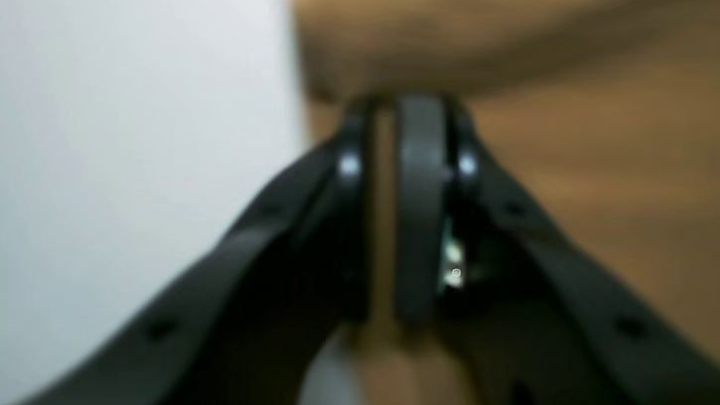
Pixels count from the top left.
Question: Find the distance between the spot at (x=550, y=343) and the camera.
A. 12.4 centimetres B. 7.1 centimetres
Answer: B.

Question: Which lies at the greater depth: the spot at (x=173, y=115) or the spot at (x=668, y=344)?
A. the spot at (x=668, y=344) B. the spot at (x=173, y=115)
Answer: B.

Question: Is the spot at (x=485, y=85) at less than 5 centimetres from the camera?
A. Yes B. No
Answer: B.

Question: Depth of the spot at (x=587, y=70) from the viewer?
A. 4.9 centimetres B. 12.5 centimetres C. 3.1 centimetres D. 7.9 centimetres
Answer: B.

Question: How far is the spot at (x=688, y=103) from the spot at (x=668, y=344)?
A. 17.4 centimetres B. 8.8 centimetres
Answer: B.

Question: distance from camera to the spot at (x=232, y=161)?
A. 7.4 centimetres B. 13.3 centimetres
Answer: B.

Question: is the spot at (x=688, y=103) further away than 9.2 centimetres from cam
A. No B. Yes
Answer: B.

Question: Taking depth into account, what's the distance between the spot at (x=587, y=70) and the spot at (x=485, y=85)?
A. 2.7 centimetres B. 21.9 centimetres C. 10.9 centimetres D. 5.4 centimetres
Answer: A.

